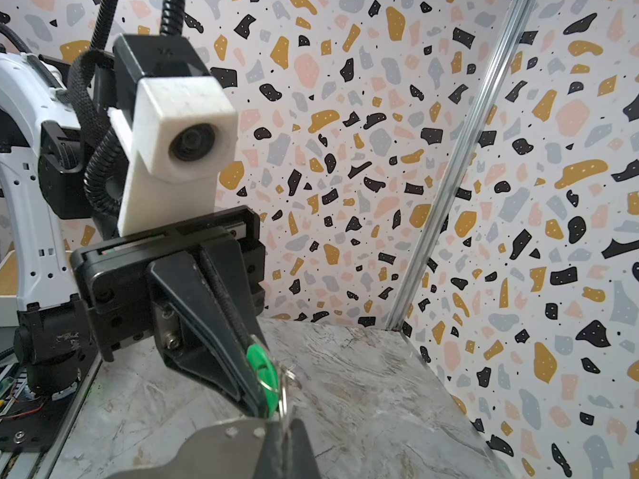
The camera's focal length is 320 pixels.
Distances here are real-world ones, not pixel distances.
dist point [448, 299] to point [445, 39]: 56.1 centimetres
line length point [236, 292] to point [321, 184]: 66.8 centimetres
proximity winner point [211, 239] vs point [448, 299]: point [211, 239]
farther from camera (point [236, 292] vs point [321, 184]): point [321, 184]
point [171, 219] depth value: 16.5 centimetres
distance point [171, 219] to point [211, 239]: 2.5 centimetres
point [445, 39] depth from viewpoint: 76.5 centimetres
